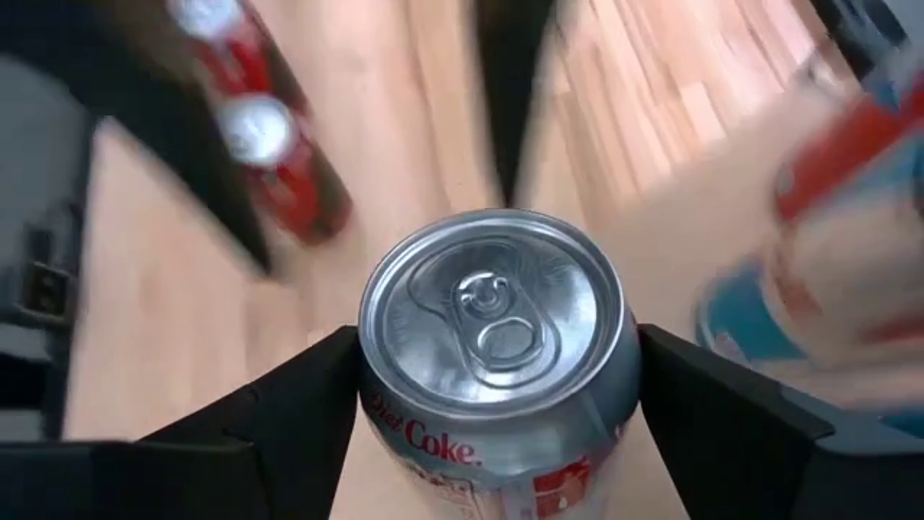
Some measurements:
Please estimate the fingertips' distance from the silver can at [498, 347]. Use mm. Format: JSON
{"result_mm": 21}
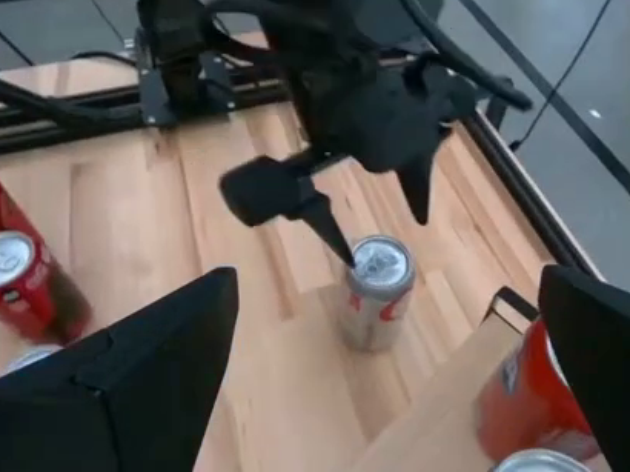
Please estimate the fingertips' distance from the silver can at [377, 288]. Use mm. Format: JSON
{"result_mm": 305}
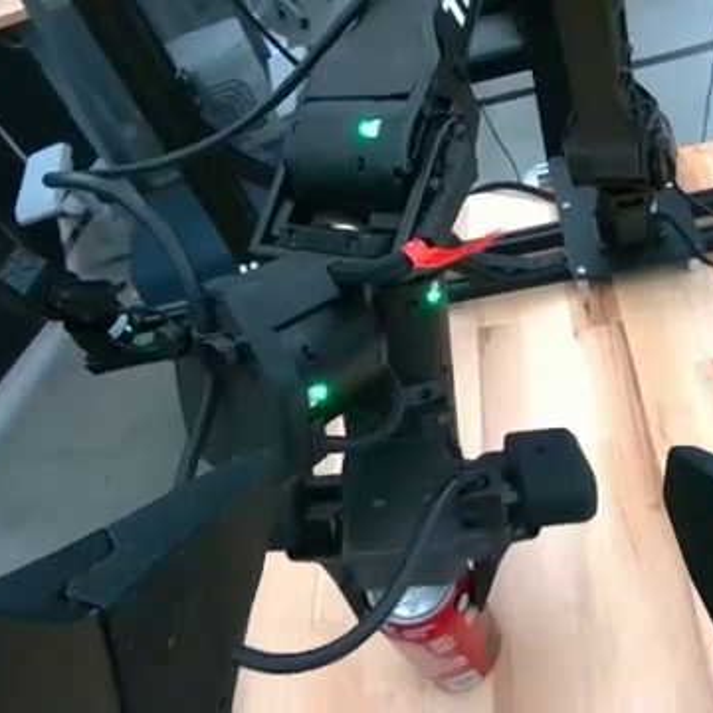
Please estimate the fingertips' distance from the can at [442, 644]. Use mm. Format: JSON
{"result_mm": 297}
